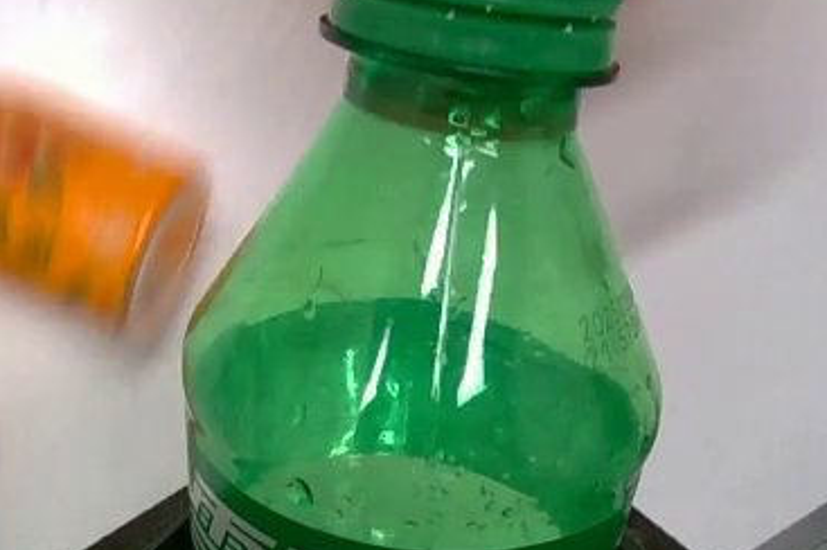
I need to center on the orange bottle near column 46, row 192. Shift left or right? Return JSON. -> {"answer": "left"}
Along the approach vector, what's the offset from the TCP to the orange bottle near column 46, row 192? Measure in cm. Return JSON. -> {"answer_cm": 14.1}
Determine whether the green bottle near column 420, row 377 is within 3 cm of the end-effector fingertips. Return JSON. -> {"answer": false}
